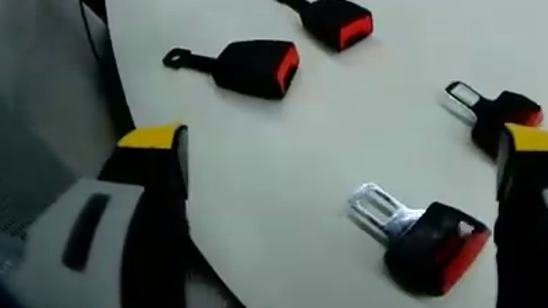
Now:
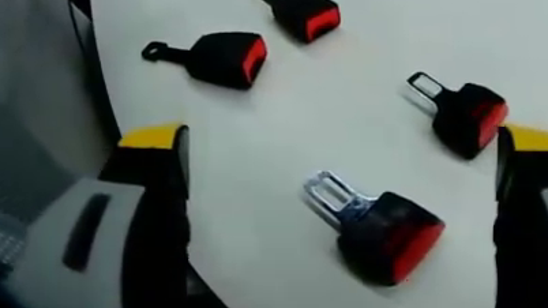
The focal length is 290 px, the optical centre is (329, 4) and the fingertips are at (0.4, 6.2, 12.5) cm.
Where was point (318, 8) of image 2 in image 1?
[351, 16]
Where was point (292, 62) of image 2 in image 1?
[325, 70]
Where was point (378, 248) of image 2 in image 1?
[428, 261]
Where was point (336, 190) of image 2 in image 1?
[381, 203]
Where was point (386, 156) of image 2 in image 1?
[427, 166]
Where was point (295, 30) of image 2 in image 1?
[326, 38]
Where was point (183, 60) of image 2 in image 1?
[209, 68]
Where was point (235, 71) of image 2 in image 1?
[267, 80]
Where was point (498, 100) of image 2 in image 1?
[534, 107]
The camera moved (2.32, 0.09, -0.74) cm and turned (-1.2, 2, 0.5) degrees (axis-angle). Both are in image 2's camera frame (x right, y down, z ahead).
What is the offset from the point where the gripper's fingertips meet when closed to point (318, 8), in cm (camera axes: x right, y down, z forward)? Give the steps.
In image 1: (351, 16)
Lens distortion: small
Without the rotation = (351, 16) rotated by (1.2, -2, -0.5) degrees = (341, 10)
Shift in x = 341 - 318 = 23 px
Pixels from centre = 341 - 329 = 12 px
Depth = (focal length * move right - pixels from centre * move ahead) / shift = (290 * 2.32 - 12 * (-0.74)) / 23 = (672.8 - (-8.88)) / 23 = 681.68 / 23 = 29.6 cm
Right of the camera = (x - centre x) * depth / focal length = (318 - 329) * 29.6 / 290 = -1.1 cm
Down from the camera = (y - centre y) * depth / focal length = (8 - 4) * 29.6 / 290 = 0.4 cm
Offset = (right, down, depth) - fingertips = (-1.1, 0.4, 29.6) - (0.4, 6.2, 12.5) = (-1.5, -5.8, 17.1) cm
Between the fingers? no
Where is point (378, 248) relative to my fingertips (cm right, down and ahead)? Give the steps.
In image 1: (428, 261)
Lens distortion: too large to triangulate
Estimated depth ~ 10.9 cm
Right of the camera ~ 2.5 cm
Down from the camera ~ 12.8 cm
Offset = (right, down, depth) - fingertips = (2.5, 12.8, 10.9) - (0.4, 6.2, 12.5) = (2.1, 6.6, -1.6) cm
Between the fingers? no
